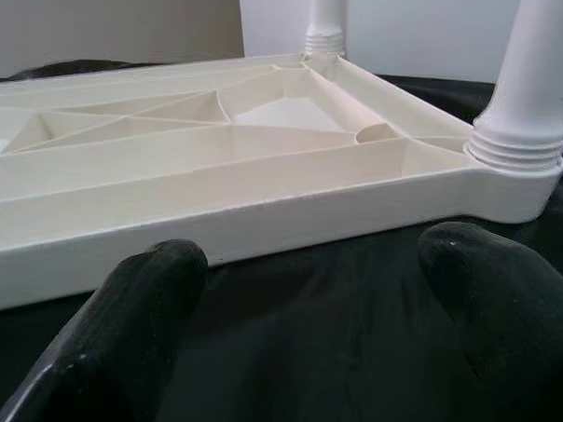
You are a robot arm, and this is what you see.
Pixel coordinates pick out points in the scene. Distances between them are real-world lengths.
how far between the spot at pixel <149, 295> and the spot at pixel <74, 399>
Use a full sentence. Measured in 3D, the distance from the spot at pixel <149, 295> to the spot at pixel <74, 399> is 2.0 centimeters.
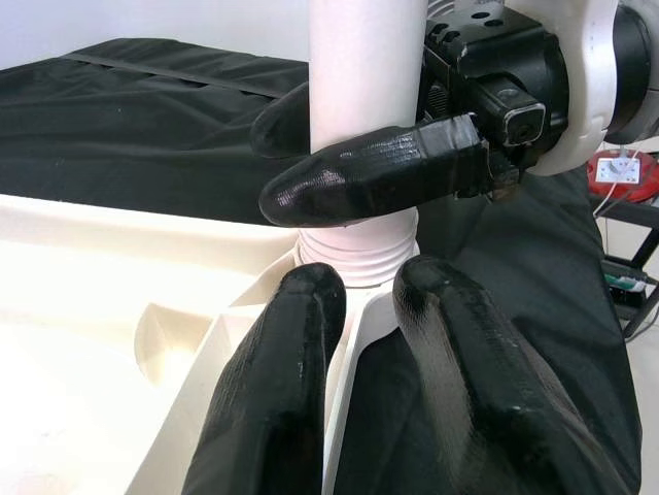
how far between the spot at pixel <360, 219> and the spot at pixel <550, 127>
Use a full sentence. Measured in 3D, the distance from the spot at pixel <360, 219> to the spot at pixel <550, 127> is 6.6 centimeters.
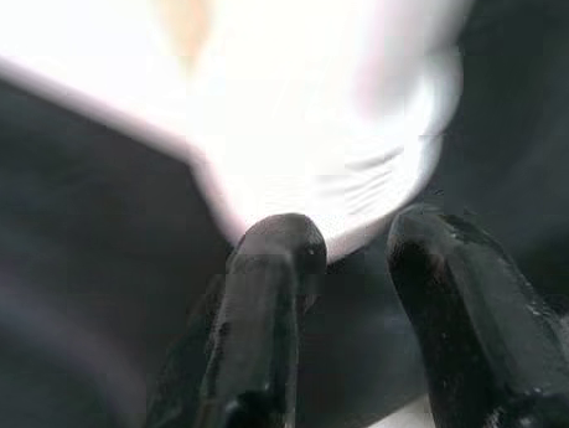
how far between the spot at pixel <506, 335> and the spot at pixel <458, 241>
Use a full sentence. Measured in 3D, the distance from the spot at pixel <506, 335> to the spot at pixel <458, 241> is 1.8 centimeters.
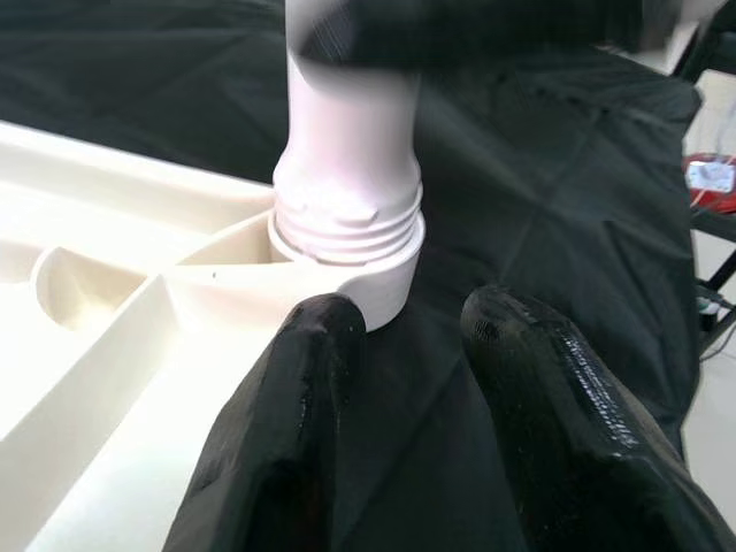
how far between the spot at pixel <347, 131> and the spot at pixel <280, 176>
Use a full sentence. Measured in 3D, the distance from the spot at pixel <347, 131> to the spot at pixel <280, 176> is 3.0 centimeters.
